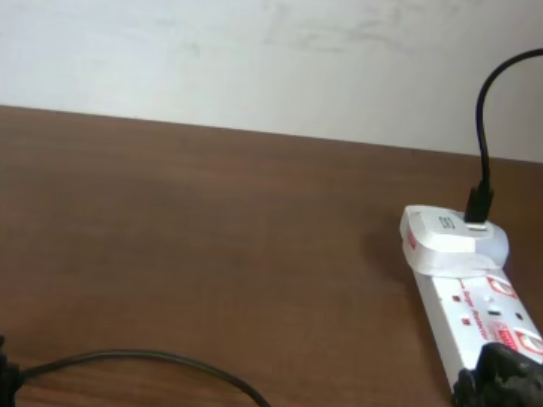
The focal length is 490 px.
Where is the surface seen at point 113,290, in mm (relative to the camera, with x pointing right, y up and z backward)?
(-115, -63, -350)

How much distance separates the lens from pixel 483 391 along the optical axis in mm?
94

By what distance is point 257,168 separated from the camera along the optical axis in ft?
1.761

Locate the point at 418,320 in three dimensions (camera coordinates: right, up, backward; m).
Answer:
(0.106, -0.084, -0.362)

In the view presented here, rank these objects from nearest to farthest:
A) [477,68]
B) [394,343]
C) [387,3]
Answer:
[394,343] → [387,3] → [477,68]

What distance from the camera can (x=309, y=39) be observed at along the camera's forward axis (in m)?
0.567

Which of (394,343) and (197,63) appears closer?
(394,343)

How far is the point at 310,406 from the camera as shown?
289mm

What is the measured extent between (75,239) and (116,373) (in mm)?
144

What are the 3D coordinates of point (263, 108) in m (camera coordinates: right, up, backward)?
(-0.010, 0.119, -0.611)

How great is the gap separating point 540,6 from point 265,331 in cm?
47.8

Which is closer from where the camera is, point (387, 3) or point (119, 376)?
point (119, 376)

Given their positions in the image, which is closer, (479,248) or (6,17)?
(479,248)

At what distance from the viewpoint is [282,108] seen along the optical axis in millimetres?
611

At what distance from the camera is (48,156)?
1.664 feet

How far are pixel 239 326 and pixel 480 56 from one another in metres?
0.440

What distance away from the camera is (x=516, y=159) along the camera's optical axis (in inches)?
25.30

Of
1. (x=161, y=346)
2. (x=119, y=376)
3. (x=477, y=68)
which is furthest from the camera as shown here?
(x=477, y=68)

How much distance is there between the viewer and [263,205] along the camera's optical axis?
475mm

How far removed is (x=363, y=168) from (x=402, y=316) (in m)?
0.236

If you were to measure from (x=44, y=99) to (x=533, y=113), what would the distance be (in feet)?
2.013

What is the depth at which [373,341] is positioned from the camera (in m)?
0.339

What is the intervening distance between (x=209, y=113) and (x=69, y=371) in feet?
1.295
